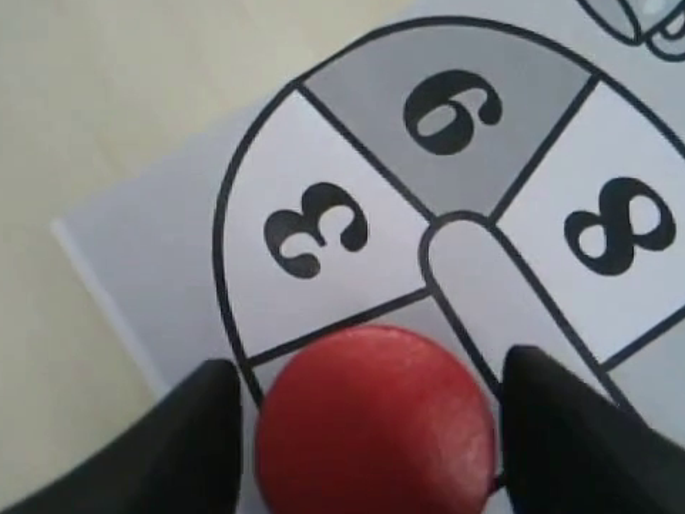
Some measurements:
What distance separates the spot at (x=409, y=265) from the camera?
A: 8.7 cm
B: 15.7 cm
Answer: B
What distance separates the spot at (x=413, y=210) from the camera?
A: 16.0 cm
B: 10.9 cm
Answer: A
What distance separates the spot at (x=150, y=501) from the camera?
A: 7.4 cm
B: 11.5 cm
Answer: A
